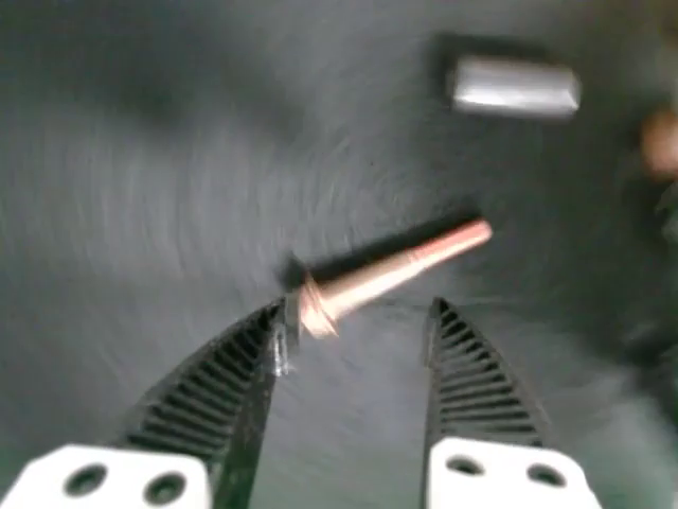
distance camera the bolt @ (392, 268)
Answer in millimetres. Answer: 174 mm.
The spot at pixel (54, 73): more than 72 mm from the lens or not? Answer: Yes.
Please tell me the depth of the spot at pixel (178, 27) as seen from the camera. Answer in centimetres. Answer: 14.7 cm.
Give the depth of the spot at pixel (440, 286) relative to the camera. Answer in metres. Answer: 0.184 m.
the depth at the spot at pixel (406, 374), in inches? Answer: 7.9 in.
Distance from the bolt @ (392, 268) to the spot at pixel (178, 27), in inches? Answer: 4.1 in.
